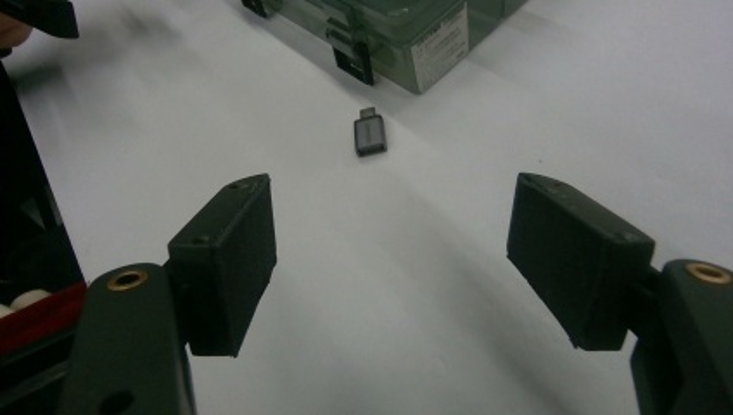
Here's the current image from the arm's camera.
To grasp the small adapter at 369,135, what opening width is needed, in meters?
roughly 0.014 m

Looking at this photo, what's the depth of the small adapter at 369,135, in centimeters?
roughly 17.8 cm

